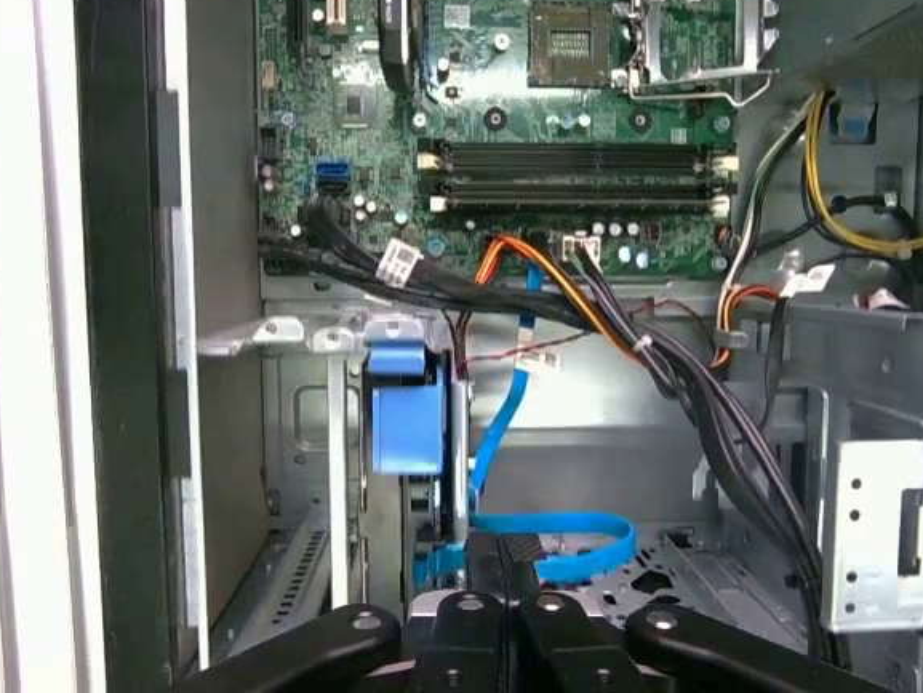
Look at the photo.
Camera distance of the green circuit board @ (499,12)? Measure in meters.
The camera is 0.323 meters from the green circuit board @ (499,12).
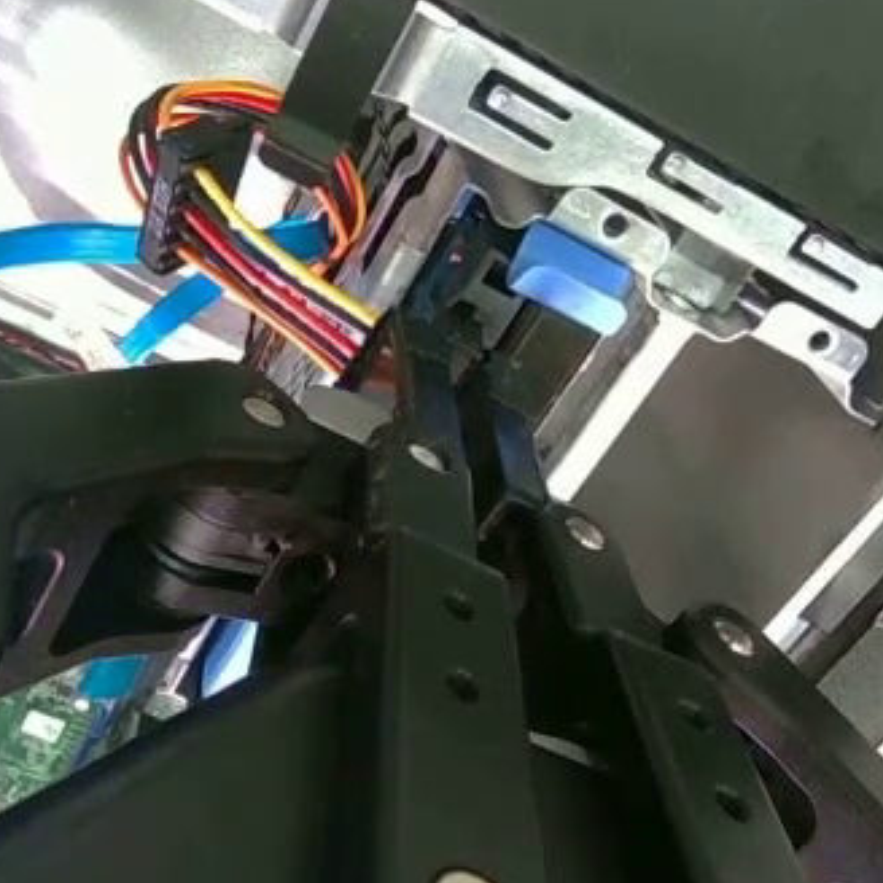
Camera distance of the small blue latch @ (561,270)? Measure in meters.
The camera is 0.145 meters from the small blue latch @ (561,270).
